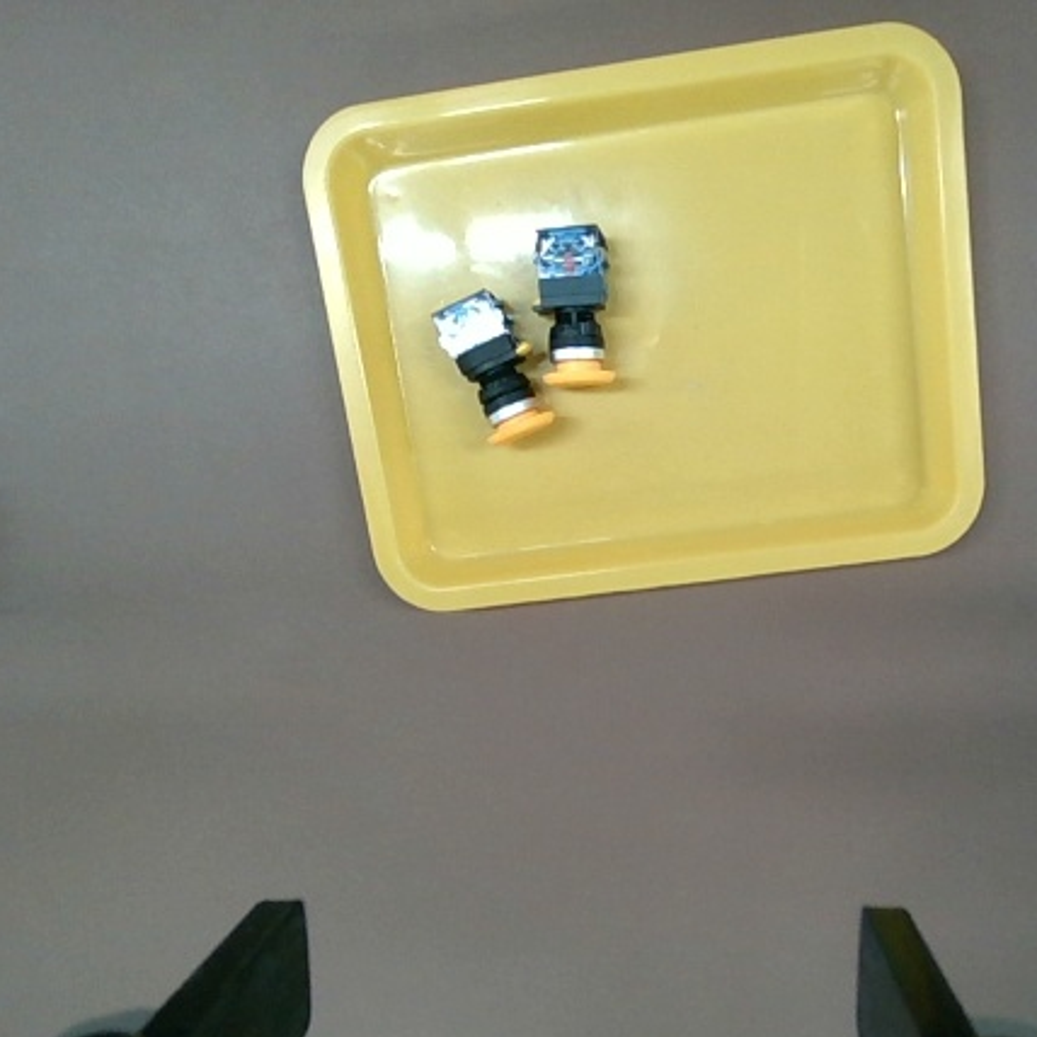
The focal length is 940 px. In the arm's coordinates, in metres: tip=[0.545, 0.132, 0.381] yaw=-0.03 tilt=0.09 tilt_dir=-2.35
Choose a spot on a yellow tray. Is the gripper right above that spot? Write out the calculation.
Yellow tray: pixel (771, 182)
Spot straight below the gripper: (671, 573)
Error right in the picture ≈ 0.055 m
Error up in the picture ≈ 0.207 m
Picture right, in the arm's axes = (cos(yaw), sin(yaw)) = (cos(-0.03), sin(-0.03)) = (1.000, -0.030)
Picture up, in the arm's axes = (-sin(yaw), cos(yaw)) = (0.030, 1.000)
Move = error right · picture right + error up · picture up = 0.055 · (1.000, -0.030) + 0.207 · (0.030, 1.000) = (0.061, 0.205) m
New position = tip + move = (0.545, 0.132) + (0.061, 0.205) = (0.606, 0.337) m
Distance to move = √(0.061² + 0.205²) = 0.214 m
Lined up (within 0.02 m)? 0.214 ≥ 0.02, so no
